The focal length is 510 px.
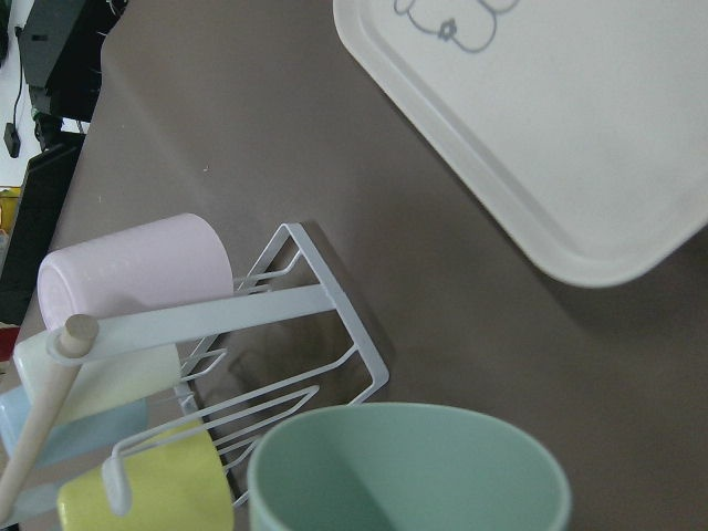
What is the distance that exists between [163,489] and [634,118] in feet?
1.00

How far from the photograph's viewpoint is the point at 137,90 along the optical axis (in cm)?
50.7

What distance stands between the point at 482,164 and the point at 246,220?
21.6cm

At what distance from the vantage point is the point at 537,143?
0.815 ft

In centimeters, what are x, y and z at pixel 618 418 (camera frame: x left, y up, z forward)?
(-12.4, -7.1, 24.1)

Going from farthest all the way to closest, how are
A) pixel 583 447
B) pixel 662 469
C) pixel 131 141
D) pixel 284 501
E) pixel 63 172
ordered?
pixel 63 172 > pixel 131 141 > pixel 583 447 > pixel 662 469 > pixel 284 501

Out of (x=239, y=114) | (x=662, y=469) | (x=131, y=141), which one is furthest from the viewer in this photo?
(x=131, y=141)

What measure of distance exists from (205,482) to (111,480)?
5.1cm

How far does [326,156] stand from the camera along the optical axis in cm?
34.5

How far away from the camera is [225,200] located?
1.424ft

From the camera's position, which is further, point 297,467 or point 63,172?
point 63,172

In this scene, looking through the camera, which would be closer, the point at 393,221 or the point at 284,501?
the point at 284,501

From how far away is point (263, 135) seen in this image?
0.39m

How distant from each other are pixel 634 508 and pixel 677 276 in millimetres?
113

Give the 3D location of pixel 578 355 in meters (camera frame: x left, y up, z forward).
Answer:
(-0.108, -0.042, 0.250)

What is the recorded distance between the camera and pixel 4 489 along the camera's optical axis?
0.26 m

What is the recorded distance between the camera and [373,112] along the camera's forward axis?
1.028 feet

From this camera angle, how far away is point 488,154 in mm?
266

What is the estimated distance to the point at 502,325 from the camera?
0.28 metres

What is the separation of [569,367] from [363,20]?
0.23 metres

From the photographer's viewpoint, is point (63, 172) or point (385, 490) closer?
point (385, 490)

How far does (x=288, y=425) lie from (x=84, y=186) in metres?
0.58

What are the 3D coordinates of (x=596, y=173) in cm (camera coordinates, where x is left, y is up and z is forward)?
(-10.9, 4.3, 23.2)
